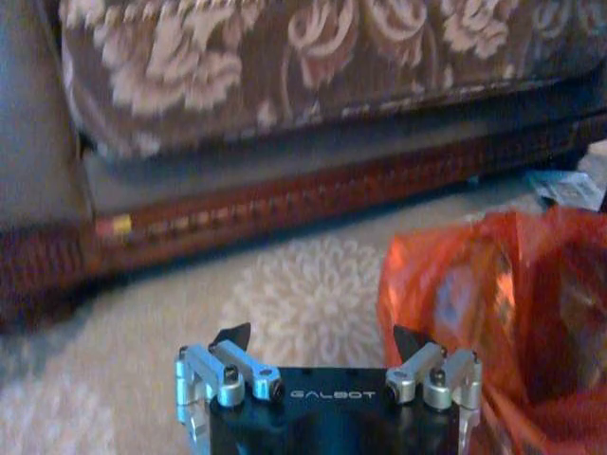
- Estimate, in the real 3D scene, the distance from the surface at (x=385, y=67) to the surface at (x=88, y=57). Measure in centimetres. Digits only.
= 48.4
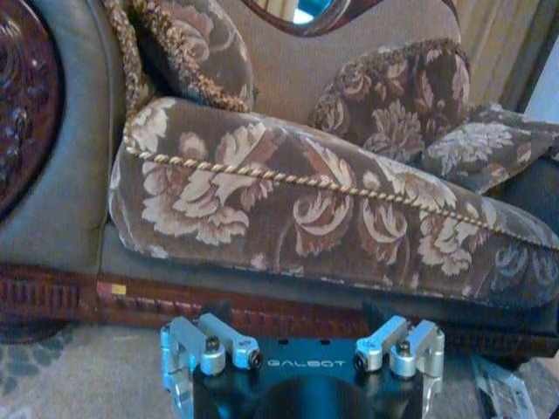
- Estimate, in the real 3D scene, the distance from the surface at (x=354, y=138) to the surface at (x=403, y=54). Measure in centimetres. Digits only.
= 41.3
